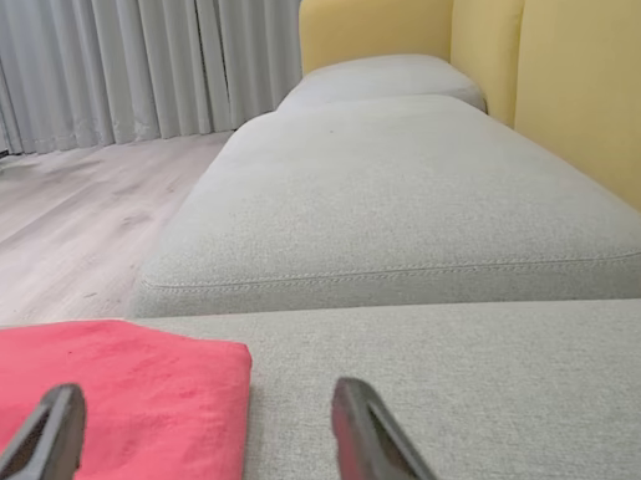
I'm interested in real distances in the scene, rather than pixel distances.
The spot at pixel 248,21 to the spot at pixel 443,255, how far? Write numbers in words.
=> three hundred twenty-two centimetres
How far is the spot at pixel 92,31 to the spot at pixel 347,266? Write numbers in words.
=> three hundred fifty-one centimetres
Which one is more in the foreground, the spot at pixel 347,266 or the spot at pixel 204,110?
=> the spot at pixel 347,266
What's the range from the camera to the spot at pixel 248,21? Write numbers in words.
=> three hundred fifty-six centimetres
Checking: how far is the spot at pixel 92,31 from my camera right now? Write numbers in words.
=> three hundred sixty-two centimetres
Relative to the camera, is the spot at pixel 443,255 farther off than the spot at pixel 331,122? (Y/N)
=> N
Checking: how far is the spot at pixel 318,6 from my camera right now? Write numbers in words.
=> two hundred eighty-one centimetres
